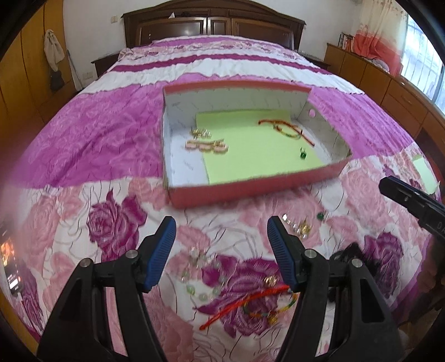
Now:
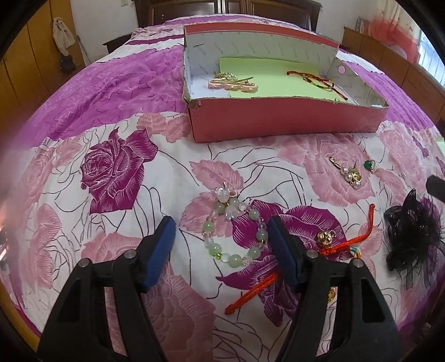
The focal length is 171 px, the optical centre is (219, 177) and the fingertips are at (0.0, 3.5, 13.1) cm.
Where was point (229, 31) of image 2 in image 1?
[204, 89]
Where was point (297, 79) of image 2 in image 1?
[267, 129]
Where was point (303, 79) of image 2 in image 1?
[273, 128]
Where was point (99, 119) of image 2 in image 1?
[93, 173]
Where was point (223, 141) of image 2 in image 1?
[196, 207]
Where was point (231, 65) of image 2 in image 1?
[206, 120]
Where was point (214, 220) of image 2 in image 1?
[189, 269]
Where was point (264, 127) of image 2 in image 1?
[228, 196]
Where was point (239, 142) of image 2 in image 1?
[208, 208]
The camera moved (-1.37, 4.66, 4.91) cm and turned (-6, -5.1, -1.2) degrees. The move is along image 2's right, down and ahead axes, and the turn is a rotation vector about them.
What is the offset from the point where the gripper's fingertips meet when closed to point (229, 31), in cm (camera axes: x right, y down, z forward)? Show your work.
Same point in image 1: (204, 89)
Lens distortion: too large to triangulate
Depth ≈ 17.7 cm
Right of the camera ≈ 1.3 cm
Down from the camera ≈ -20.9 cm
Offset = (right, down, depth) - fingertips = (1.3, -20.9, 17.7) - (0.0, 3.5, 13.1) = (1.3, -24.4, 4.6) cm
If I closed now, would that point be between the fingertips? no
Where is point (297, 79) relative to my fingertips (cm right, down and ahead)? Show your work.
Same point in image 1: (267, 129)
Lens distortion: too large to triangulate
Depth ≈ 23.1 cm
Right of the camera ≈ 13.1 cm
Down from the camera ≈ -16.4 cm
Offset = (right, down, depth) - fingertips = (13.1, -16.4, 23.1) - (0.0, 3.5, 13.1) = (13.1, -19.9, 10.0) cm
If I closed now, would that point be between the fingertips? no
